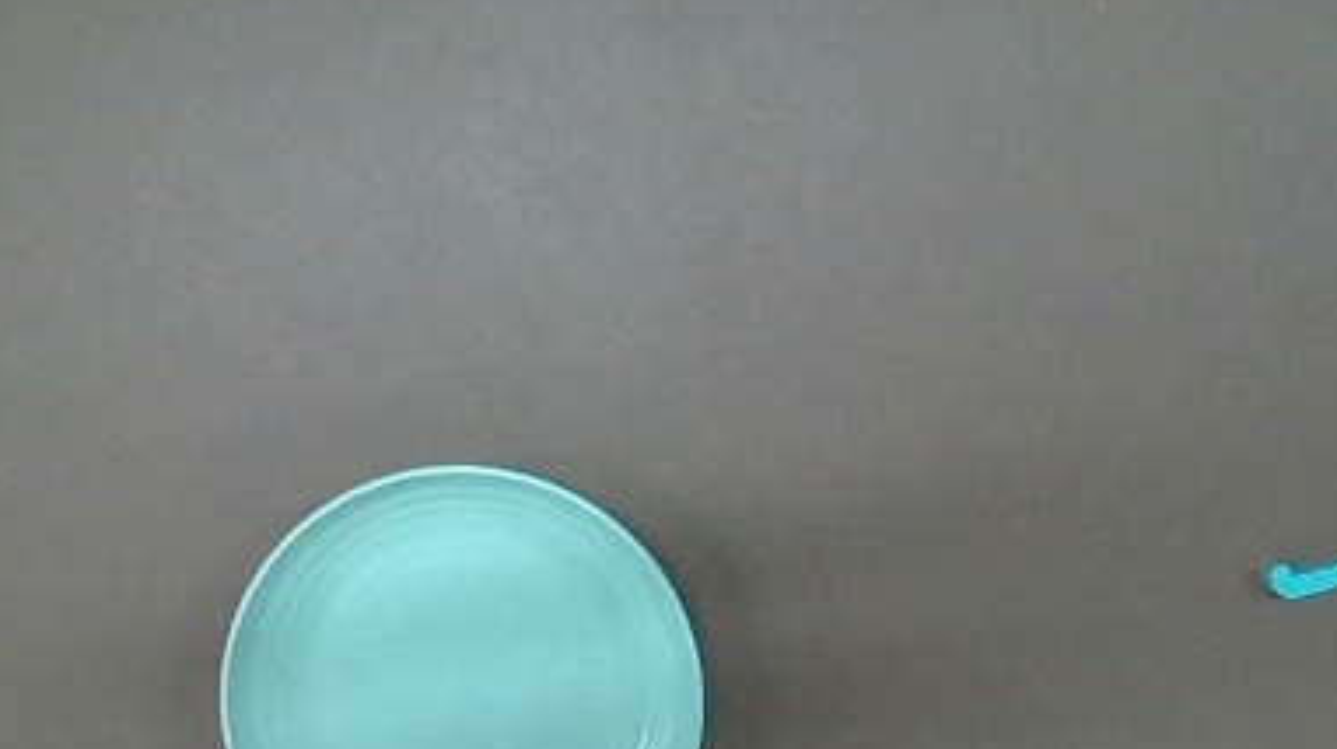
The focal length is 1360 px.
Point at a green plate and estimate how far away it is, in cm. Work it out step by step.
Pixel: (463, 663)
Endpoints: (222, 700), (701, 700)
Span in pixels = 701 - 222 = 479 px
Real span ≈ 19.8 cm
Distance = focal length × real span / span in pixels = 1360 × 19.8 / 479 = 56.2 cm
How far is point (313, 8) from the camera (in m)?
0.551
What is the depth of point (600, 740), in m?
0.572
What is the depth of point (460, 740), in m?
0.577
